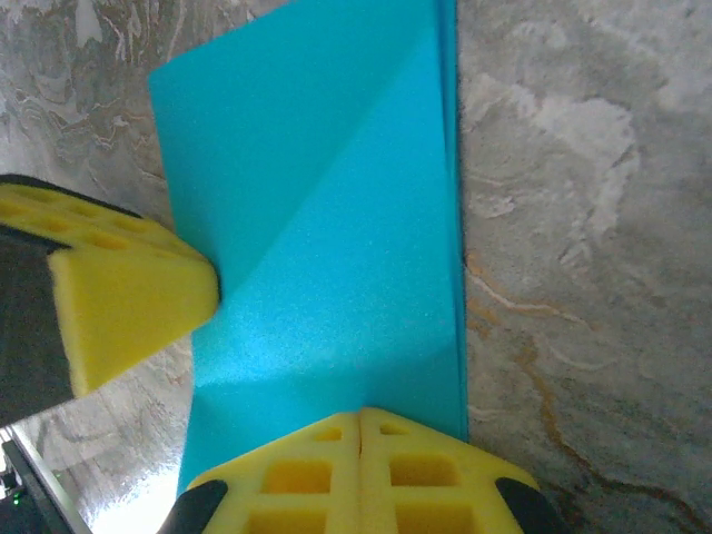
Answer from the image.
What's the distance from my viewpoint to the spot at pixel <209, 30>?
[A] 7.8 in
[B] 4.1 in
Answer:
[B]
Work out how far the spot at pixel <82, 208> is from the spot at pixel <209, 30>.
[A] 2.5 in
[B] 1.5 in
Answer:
[A]
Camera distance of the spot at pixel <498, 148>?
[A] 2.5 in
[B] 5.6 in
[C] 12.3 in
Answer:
[A]
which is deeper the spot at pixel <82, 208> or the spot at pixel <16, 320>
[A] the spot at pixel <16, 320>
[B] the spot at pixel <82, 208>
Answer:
[B]
